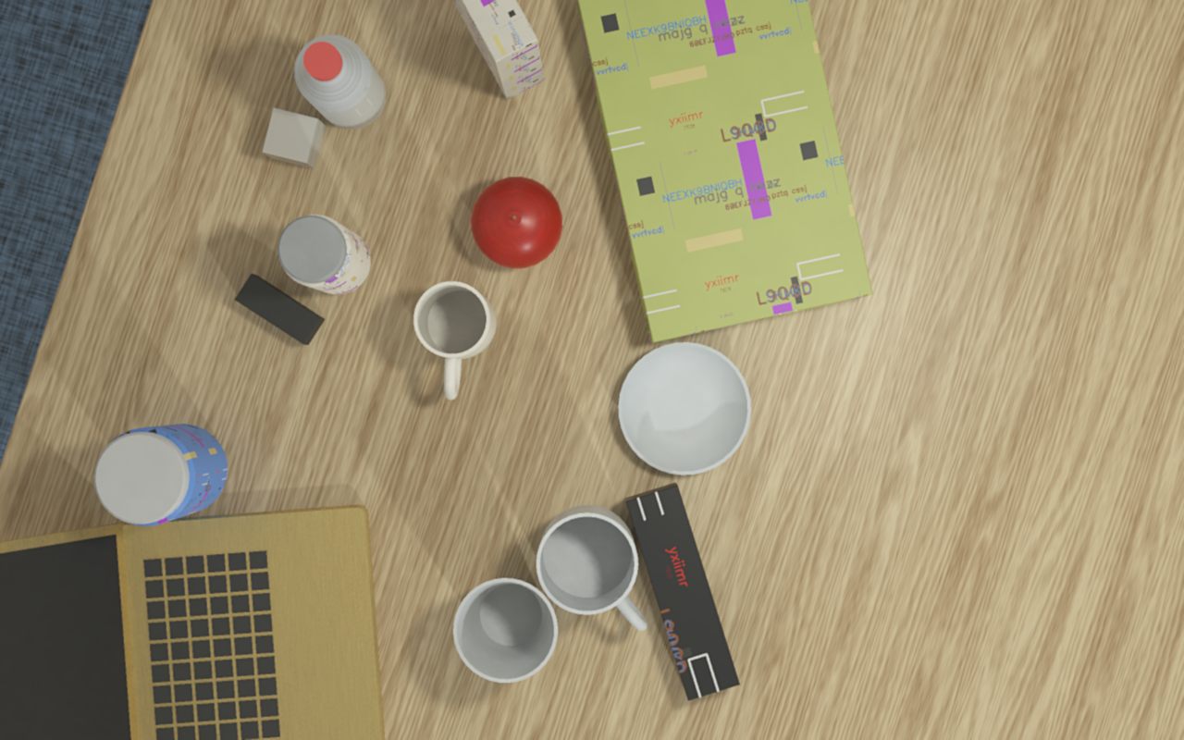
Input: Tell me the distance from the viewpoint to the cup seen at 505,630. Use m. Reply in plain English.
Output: The depth is 1.47 m.
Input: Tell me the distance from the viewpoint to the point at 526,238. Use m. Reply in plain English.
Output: The depth is 1.41 m.
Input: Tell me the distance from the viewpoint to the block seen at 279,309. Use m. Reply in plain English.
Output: The depth is 1.45 m.
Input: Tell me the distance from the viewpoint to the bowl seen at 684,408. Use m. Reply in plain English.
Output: The depth is 1.47 m.
